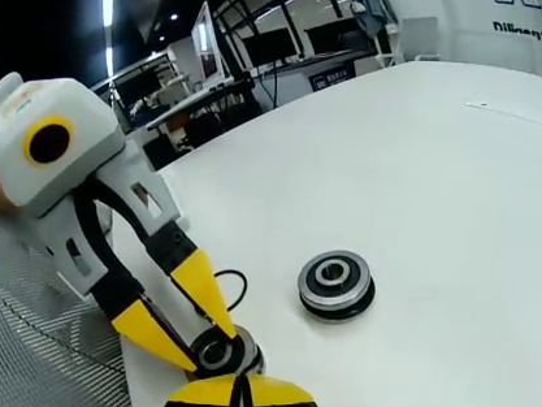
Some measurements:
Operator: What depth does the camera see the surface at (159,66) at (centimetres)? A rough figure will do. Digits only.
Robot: 411
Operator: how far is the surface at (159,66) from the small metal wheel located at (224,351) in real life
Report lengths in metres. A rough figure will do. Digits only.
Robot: 5.06
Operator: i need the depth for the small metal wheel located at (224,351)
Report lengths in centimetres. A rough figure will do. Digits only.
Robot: 12
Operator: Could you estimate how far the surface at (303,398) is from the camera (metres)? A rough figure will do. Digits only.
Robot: 0.08
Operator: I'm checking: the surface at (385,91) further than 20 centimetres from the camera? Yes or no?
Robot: yes
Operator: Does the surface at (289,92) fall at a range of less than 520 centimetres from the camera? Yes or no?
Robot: yes
